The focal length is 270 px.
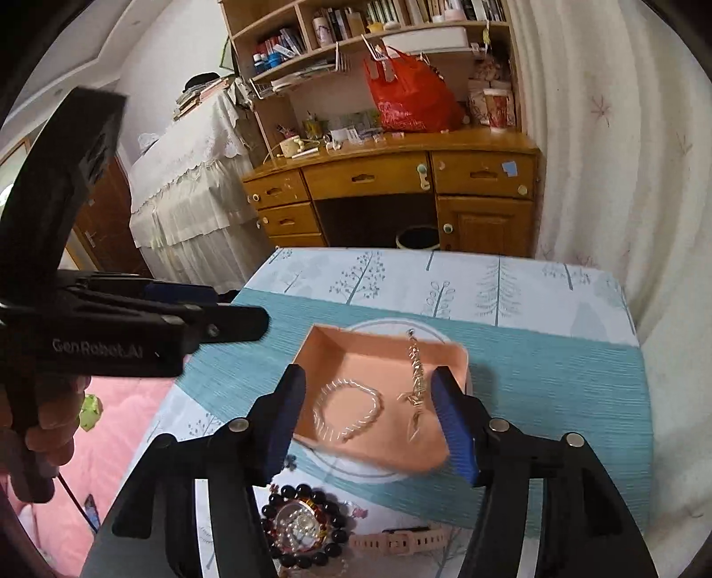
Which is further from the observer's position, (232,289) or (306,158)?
(232,289)

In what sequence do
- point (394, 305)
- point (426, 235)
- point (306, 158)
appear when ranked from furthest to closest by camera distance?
point (426, 235)
point (306, 158)
point (394, 305)

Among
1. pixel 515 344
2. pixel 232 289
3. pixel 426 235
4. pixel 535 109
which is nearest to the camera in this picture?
pixel 515 344

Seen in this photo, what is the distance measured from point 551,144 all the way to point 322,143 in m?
0.993

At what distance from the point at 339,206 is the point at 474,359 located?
3.675 ft

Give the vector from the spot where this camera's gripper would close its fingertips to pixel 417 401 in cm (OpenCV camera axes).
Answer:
(5.3, 6.6, 14.6)

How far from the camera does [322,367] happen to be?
33.0cm

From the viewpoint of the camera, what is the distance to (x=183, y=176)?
122.4 cm

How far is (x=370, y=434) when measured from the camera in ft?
0.865

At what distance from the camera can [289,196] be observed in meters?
1.112

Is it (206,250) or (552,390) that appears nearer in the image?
(552,390)

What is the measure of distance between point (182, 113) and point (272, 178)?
996mm

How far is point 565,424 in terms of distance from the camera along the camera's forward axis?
208 millimetres

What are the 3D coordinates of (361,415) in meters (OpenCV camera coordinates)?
(-0.006, 0.120, 0.282)

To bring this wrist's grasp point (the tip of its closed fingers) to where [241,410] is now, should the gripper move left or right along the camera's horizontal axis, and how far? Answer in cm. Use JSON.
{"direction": "left", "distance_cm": 16.6}

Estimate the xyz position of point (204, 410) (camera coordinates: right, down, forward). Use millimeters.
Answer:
(-233, 152, 324)

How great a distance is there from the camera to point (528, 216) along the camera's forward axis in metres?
0.797

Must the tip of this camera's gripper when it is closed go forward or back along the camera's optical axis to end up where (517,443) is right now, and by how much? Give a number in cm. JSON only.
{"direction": "back", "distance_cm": 6.3}

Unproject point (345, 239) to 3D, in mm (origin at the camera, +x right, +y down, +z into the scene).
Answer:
(-105, -328, 1352)

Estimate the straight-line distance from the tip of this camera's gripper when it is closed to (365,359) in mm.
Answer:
206

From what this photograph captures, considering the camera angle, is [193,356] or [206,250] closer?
[193,356]

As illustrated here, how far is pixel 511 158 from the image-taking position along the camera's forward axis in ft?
2.258

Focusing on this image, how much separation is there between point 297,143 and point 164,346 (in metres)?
1.246

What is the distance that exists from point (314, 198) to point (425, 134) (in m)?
0.526

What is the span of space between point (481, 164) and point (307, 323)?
74.7 centimetres

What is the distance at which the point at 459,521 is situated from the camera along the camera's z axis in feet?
0.582

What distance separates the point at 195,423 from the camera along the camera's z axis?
311 millimetres
